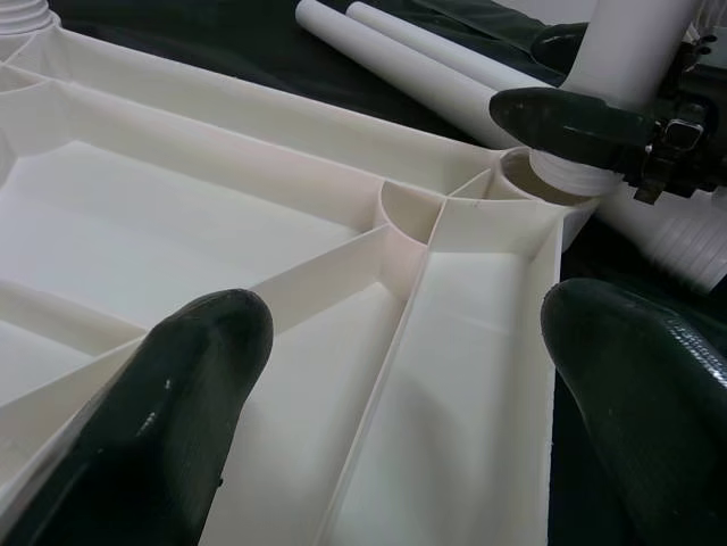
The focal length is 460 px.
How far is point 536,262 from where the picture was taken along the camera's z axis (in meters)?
0.21

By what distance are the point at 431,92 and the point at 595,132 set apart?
15.4 cm

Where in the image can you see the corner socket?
[534, 175]

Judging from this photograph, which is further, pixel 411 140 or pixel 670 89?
pixel 411 140

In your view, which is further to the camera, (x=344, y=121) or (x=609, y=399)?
(x=344, y=121)

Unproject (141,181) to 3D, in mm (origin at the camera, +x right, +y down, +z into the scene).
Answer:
(-115, -45, 240)

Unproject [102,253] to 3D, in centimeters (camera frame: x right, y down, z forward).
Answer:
(-11.2, -0.7, 19.8)

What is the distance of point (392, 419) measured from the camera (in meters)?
0.15

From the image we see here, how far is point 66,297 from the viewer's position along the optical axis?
0.17 m

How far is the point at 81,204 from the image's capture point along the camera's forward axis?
22.1cm

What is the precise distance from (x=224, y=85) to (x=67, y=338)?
0.491 feet

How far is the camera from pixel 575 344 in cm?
8.8

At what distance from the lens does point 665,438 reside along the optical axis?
0.210ft

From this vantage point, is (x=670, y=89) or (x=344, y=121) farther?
(x=344, y=121)

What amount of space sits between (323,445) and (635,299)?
108mm

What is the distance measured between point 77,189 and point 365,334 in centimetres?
16.2

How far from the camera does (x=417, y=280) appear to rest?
0.19 m

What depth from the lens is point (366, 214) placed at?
0.23m
